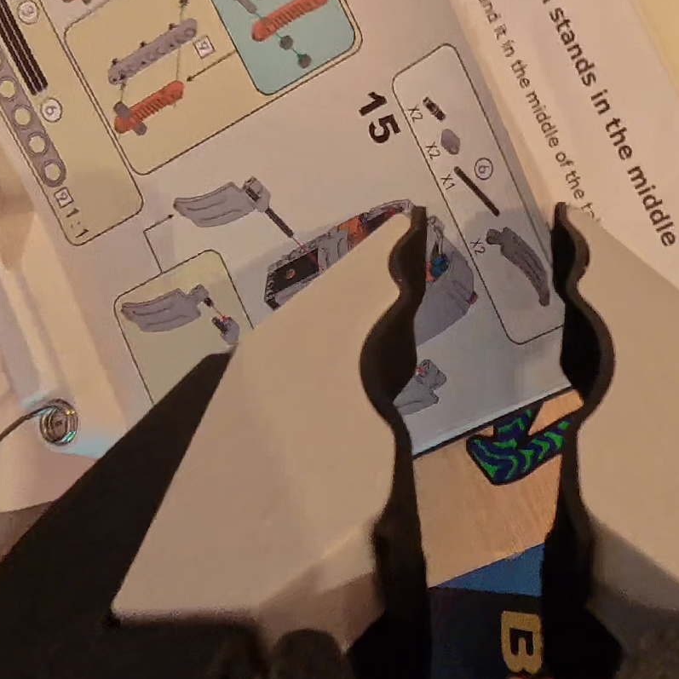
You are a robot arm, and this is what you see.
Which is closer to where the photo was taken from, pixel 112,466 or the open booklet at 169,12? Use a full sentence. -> Between pixel 112,466 and the open booklet at 169,12, the one more in the foreground is pixel 112,466.
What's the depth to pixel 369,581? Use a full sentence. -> From the viewpoint of this photo, pixel 369,581 is 73 millimeters away.
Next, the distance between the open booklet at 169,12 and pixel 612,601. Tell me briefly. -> Straight-line distance, the open booklet at 169,12 to pixel 612,601: 171 millimeters.
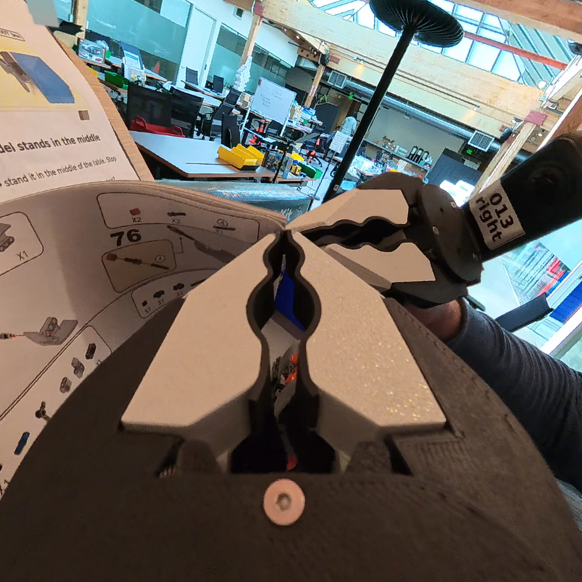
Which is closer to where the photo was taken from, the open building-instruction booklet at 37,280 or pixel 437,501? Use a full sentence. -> Between the open building-instruction booklet at 37,280 and pixel 437,501, the one more in the foreground is pixel 437,501.
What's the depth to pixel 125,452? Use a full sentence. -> From the viewpoint of this photo, pixel 125,452 is 61 millimeters away.
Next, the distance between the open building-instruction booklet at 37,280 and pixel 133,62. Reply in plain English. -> Straight-line distance, the open building-instruction booklet at 37,280 to pixel 133,62: 5595 millimeters.
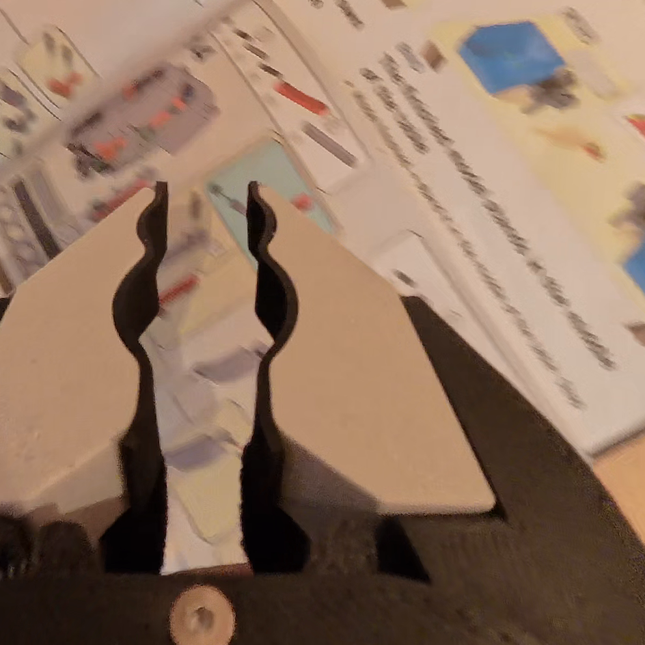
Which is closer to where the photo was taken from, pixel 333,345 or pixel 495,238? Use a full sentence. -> Between pixel 333,345 and pixel 495,238, the one more in the foreground is pixel 333,345.
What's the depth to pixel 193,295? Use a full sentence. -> From the viewpoint of this photo, pixel 193,295 is 179 millimeters away.
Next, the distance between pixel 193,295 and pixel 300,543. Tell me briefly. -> Straight-line distance, pixel 193,295 to pixel 300,543: 84 millimeters.
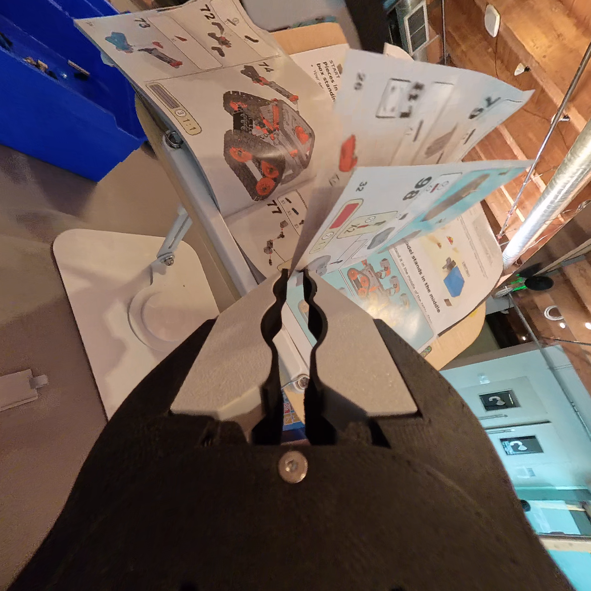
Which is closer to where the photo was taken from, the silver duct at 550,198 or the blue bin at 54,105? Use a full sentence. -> Between the silver duct at 550,198 and the blue bin at 54,105, the one more in the foreground is the blue bin.
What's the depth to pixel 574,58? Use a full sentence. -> From the viewpoint of this photo, pixel 574,58 is 2342 millimeters away.
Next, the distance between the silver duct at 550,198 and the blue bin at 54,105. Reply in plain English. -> Straight-line distance, the silver duct at 550,198 to the blue bin at 54,105: 3715 millimeters.
